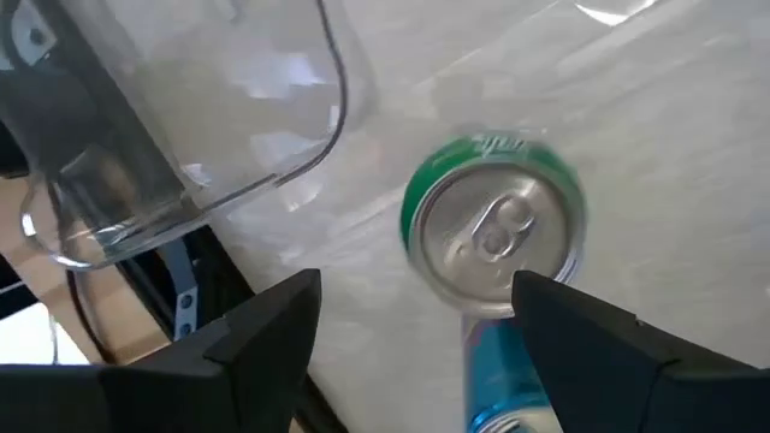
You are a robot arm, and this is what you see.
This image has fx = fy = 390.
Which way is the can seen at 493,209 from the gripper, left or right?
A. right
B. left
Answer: A
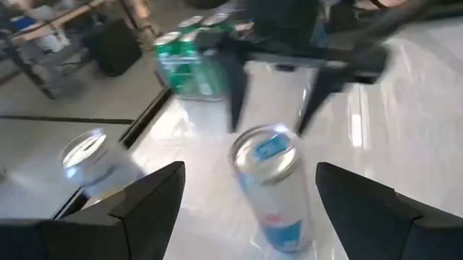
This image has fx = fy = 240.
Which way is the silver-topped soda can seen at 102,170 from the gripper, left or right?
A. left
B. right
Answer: A
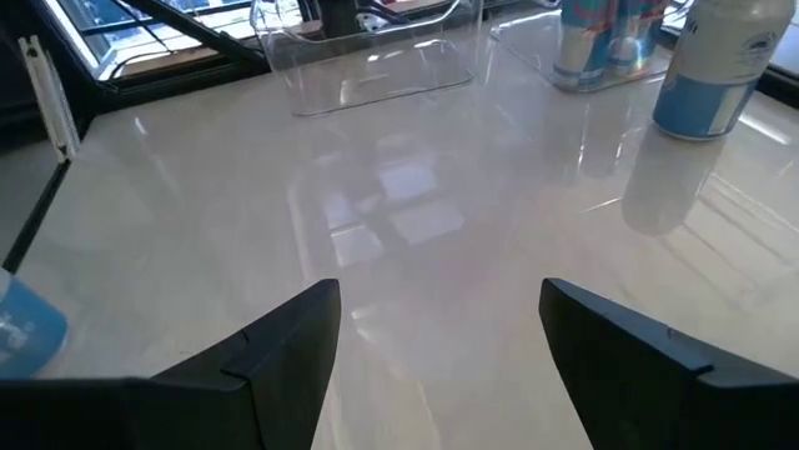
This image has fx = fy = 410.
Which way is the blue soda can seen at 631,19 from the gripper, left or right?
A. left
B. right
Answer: B
